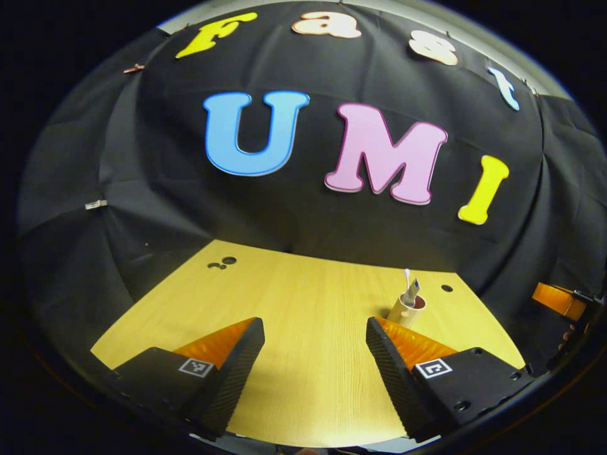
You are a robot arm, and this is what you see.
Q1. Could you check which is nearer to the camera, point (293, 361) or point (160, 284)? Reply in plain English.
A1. It's point (293, 361).

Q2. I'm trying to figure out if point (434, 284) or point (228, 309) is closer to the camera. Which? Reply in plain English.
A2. It looks like point (228, 309) is nearer.

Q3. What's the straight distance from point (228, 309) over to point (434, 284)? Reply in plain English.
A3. It comes to 28in.

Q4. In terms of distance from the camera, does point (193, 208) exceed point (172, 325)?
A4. Yes.

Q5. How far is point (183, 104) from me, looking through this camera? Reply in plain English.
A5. Its depth is about 20in.

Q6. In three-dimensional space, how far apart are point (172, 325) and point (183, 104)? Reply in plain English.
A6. Looks like 31in.

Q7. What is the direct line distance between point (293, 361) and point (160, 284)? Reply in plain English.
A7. Roughly 17in in a straight line.

